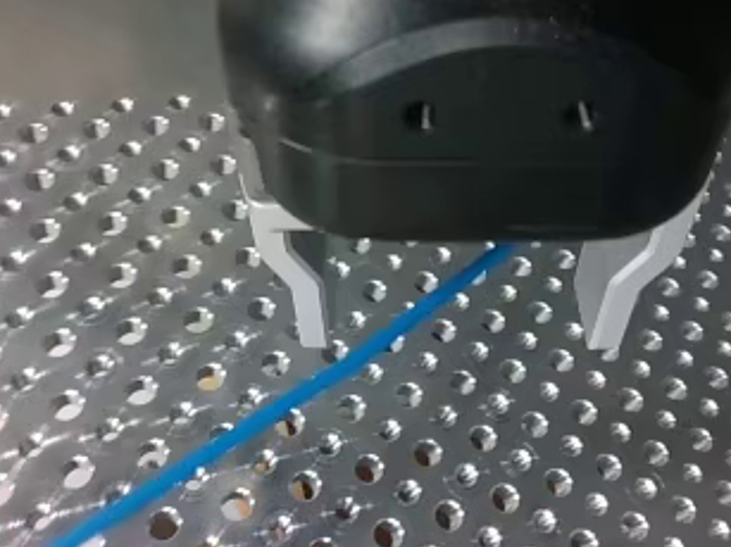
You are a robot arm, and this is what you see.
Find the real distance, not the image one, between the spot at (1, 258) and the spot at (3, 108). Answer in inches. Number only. 2.4
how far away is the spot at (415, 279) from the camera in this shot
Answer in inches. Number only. 10.2
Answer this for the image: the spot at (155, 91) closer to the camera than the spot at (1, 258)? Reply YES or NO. NO
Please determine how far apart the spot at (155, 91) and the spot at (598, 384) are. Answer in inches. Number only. 7.7
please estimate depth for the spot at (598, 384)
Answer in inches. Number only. 10.1
